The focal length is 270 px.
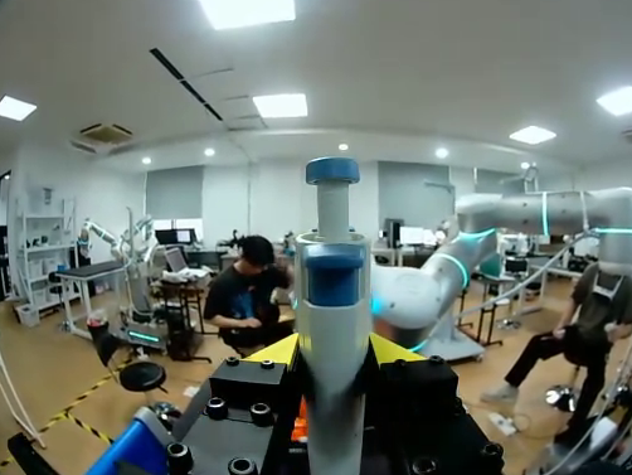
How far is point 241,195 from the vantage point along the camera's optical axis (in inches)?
202.15

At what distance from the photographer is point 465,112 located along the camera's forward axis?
108.54 inches

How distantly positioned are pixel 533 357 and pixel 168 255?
10.050 feet

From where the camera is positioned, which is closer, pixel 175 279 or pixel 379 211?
pixel 175 279

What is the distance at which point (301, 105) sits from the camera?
2.86m

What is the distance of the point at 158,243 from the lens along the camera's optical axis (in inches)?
111.08

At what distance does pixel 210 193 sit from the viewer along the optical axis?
16.792 ft

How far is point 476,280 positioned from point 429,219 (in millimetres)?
3500

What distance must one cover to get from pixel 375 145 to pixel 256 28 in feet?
10.35

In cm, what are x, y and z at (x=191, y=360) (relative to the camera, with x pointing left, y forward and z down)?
(116.0, 210.0, 113.6)

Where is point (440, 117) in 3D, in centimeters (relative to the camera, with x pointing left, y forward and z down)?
(-165.2, 307.2, -162.1)

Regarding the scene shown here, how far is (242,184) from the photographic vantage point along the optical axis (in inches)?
201.75

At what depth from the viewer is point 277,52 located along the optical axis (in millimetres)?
1842

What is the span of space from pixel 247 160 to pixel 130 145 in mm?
2346

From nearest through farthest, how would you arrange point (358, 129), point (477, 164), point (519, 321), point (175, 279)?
point (175, 279) → point (519, 321) → point (358, 129) → point (477, 164)

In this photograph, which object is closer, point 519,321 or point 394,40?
point 394,40

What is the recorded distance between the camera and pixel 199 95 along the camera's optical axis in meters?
2.42
